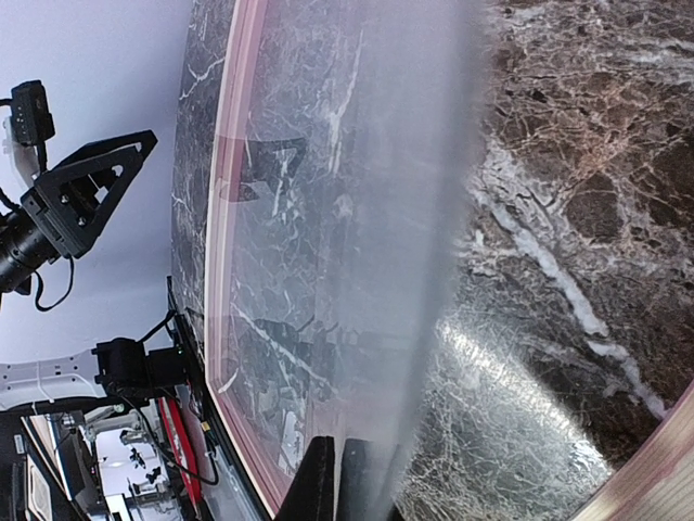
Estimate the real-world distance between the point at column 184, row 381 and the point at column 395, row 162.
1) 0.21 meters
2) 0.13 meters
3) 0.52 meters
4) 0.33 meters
3) 0.52 meters
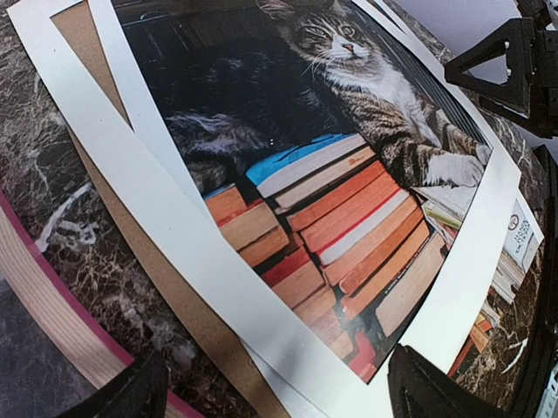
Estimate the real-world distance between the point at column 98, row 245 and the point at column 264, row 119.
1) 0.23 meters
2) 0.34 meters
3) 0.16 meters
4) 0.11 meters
4) 0.11 meters
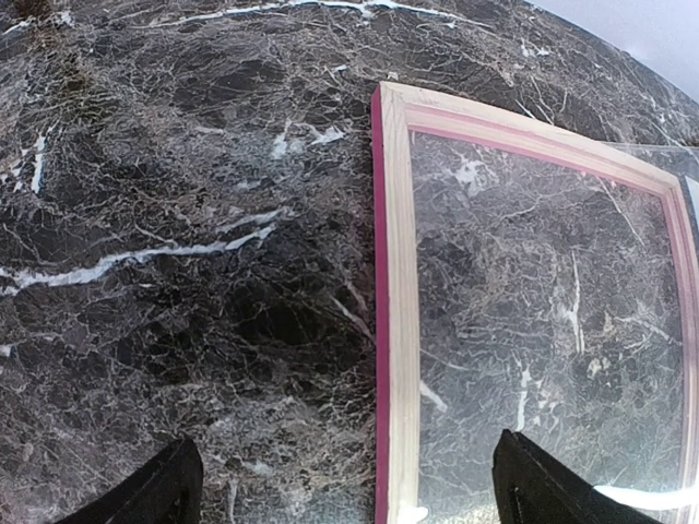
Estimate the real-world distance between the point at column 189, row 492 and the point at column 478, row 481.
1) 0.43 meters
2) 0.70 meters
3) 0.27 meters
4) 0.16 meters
4) 0.16 meters
